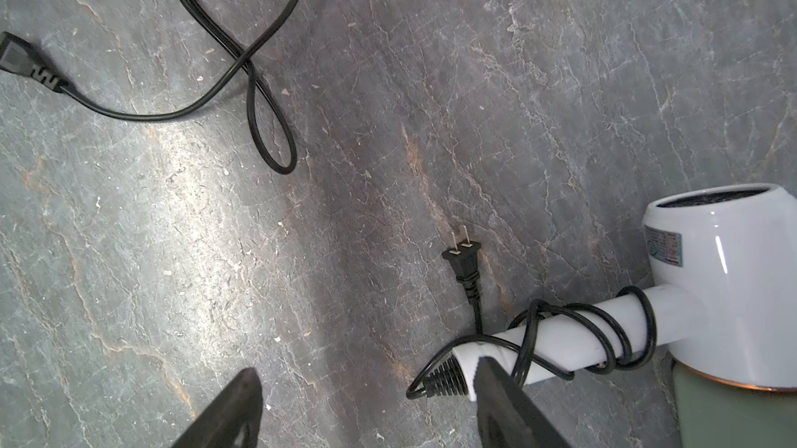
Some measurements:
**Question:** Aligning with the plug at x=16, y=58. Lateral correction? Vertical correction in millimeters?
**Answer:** 256 mm to the left, then 86 mm up

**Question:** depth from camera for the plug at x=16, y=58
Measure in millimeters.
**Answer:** around 223 mm

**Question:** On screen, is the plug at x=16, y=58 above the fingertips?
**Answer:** yes

